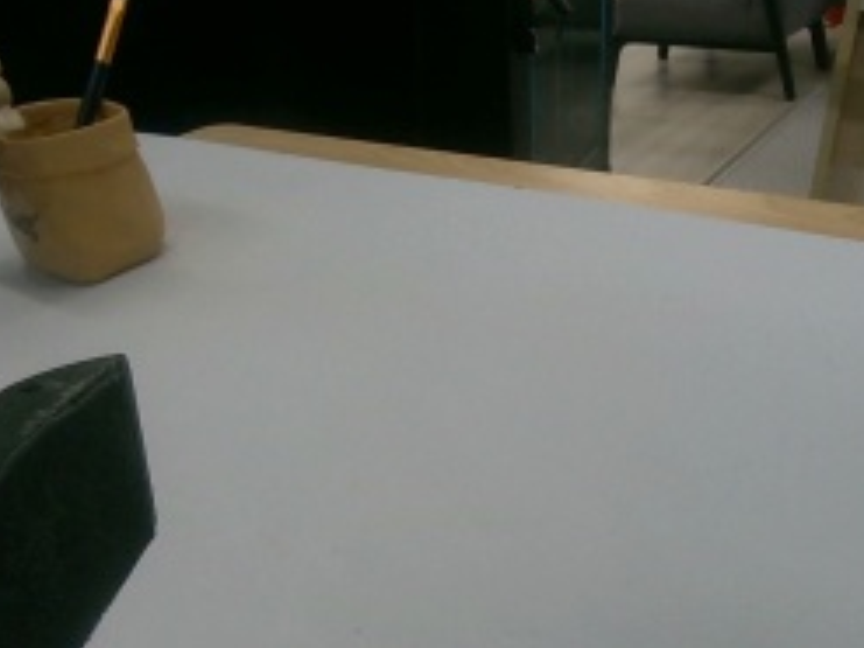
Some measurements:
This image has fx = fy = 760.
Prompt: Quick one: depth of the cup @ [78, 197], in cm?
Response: It's roughly 37.6 cm from the lens.

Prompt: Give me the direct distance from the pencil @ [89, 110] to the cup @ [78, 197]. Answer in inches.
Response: They're about 2.3 in apart.

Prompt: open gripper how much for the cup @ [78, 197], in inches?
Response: Looks like 2.9 in.

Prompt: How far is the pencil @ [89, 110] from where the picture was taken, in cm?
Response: I'd say 40.0 cm.

